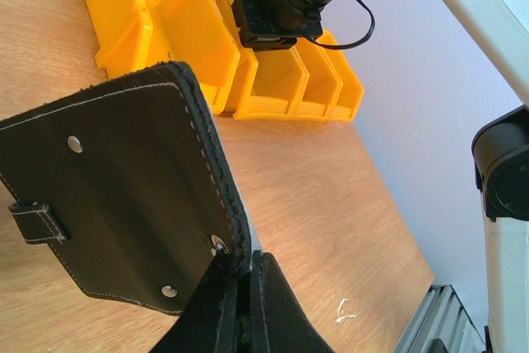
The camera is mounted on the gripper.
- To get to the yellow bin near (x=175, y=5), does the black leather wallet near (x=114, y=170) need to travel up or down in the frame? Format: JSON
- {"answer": "up"}
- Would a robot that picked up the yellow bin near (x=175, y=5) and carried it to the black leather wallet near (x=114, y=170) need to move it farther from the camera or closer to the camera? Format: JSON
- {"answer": "closer"}
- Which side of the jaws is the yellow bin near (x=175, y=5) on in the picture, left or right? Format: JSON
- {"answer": "left"}
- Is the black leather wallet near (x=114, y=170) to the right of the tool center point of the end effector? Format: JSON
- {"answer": false}
